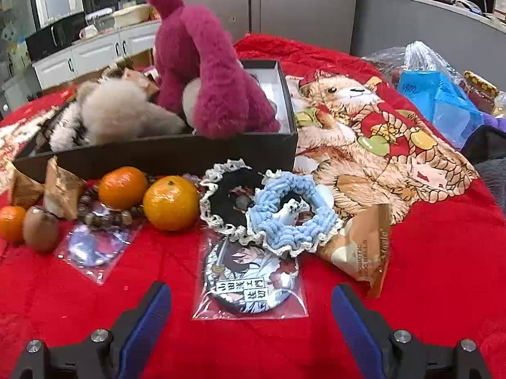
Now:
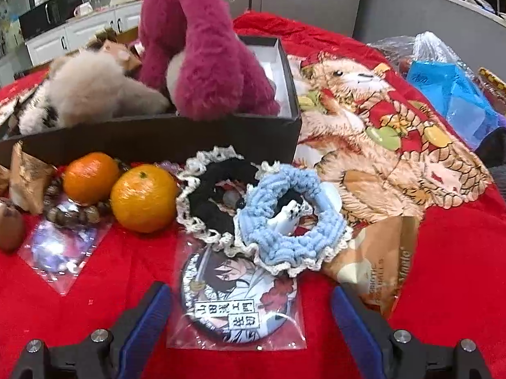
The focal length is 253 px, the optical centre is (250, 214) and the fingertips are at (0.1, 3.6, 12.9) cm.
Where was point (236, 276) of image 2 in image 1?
[249, 260]
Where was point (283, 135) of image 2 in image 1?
[283, 147]
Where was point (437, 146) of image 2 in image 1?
[423, 148]
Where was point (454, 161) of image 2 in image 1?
[439, 161]
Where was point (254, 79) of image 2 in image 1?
[257, 103]
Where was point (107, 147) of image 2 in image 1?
[133, 162]
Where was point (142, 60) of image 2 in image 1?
[159, 86]
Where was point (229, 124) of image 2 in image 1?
[238, 140]
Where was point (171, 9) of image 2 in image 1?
[183, 43]
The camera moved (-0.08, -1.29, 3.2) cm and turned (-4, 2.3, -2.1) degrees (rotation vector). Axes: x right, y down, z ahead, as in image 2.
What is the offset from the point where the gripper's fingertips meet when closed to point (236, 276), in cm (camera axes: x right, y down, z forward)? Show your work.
Match in image 1: (249, 260)
Lens distortion: small
Corrected for the turn = (249, 260) rotated by (4, -2.3, 2.1) degrees = (238, 242)
Parallax in y = 242 - 276 = -34 px
Pixels from centre = 242 - 214 = 28 px
Depth = (focal length · move down - pixels from centre · move ahead) / parallax = (253 · (-1.29) - 28 · 3.2) / (-34) = (-326.37 - 89.6) / (-34) = -415.97 / (-34) = 12.2 cm
Right of the camera = (x - centre x) · depth / focal length = (236 - 250) · 12.2 / 253 = -0.7 cm
Down from the camera = (y - centre y) · depth / focal length = (276 - 214) · 12.2 / 253 = 3.0 cm
From the fingertips = (right, down, depth) - fingertips = (-0.7, 3.0, 12.2) - (0.1, 3.6, 12.9) = (-0.8, -0.6, -0.7) cm
Between the fingers? yes
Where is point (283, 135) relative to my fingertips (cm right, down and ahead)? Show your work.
Match in image 1: (283, 147)
Lens distortion: small
Corrected for the turn = (283, 147) rotated by (4, -2.3, 2.1) degrees = (276, 129)
Parallax in x = 276 - 283 = -7 px, too small to triangulate
Depth by eye ≈ 15.0 cm
Right of the camera ≈ 2.1 cm
Down from the camera ≈ -4.9 cm
From the fingertips = (right, down, depth) - fingertips = (2.1, -4.9, 15.0) - (0.1, 3.6, 12.9) = (2.0, -8.5, 2.1) cm
Between the fingers? no
